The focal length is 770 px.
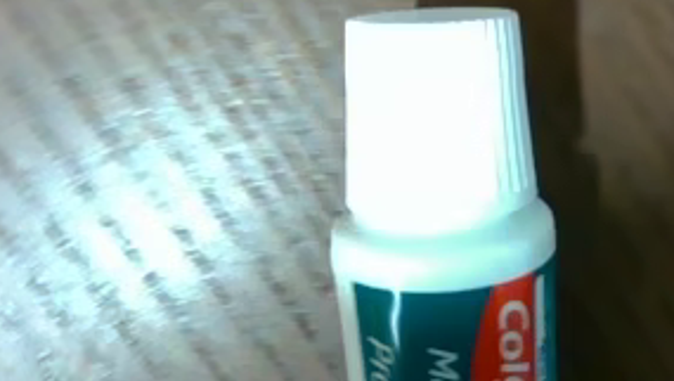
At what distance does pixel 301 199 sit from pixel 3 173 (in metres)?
0.034

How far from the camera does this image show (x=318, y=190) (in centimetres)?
9.0

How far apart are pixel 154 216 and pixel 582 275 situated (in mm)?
50

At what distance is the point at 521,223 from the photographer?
6.9 centimetres

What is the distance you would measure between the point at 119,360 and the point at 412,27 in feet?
0.189

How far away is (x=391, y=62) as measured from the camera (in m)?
0.068

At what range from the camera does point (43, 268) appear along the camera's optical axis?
0.321ft

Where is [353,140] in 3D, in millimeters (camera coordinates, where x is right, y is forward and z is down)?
(2, 73, -5)

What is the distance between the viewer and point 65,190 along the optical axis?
95 millimetres

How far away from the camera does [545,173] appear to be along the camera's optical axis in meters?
0.085

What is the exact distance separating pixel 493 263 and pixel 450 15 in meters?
0.024

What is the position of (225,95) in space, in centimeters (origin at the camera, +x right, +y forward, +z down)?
(-1.2, 8.9, -1.0)

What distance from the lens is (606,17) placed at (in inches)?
3.13

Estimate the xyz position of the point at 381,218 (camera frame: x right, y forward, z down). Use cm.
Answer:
(0.4, 7.1, 0.3)

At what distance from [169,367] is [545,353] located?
0.048 metres

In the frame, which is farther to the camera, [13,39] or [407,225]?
[13,39]

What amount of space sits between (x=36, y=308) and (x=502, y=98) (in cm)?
6.3

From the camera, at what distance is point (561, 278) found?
8.7 centimetres

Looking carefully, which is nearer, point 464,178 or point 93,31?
point 464,178

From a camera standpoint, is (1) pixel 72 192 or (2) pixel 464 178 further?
(1) pixel 72 192

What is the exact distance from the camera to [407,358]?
71mm
